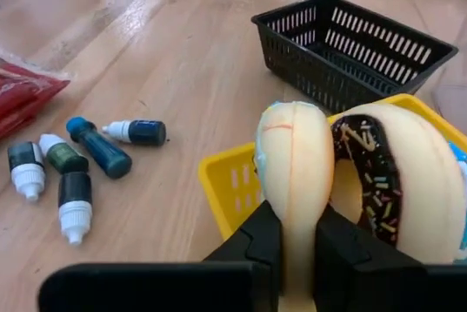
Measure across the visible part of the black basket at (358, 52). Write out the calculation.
Real span: about 16.3 cm
Opposite edges: (252, 20), (417, 89)
Span in pixels = sqrt((417 - 252)^2 + (89 - 20)^2) = 179 px
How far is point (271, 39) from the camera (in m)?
0.270
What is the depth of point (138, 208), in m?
0.201
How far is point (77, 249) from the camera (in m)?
0.179
